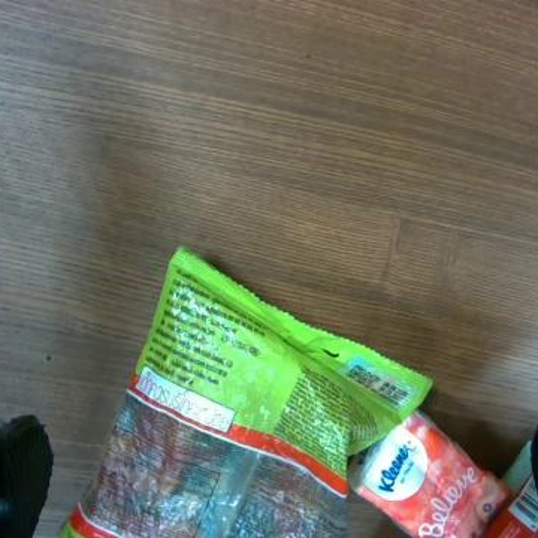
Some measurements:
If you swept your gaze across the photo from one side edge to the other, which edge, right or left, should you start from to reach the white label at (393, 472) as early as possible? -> Right
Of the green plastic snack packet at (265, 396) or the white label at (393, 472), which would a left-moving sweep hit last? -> The green plastic snack packet
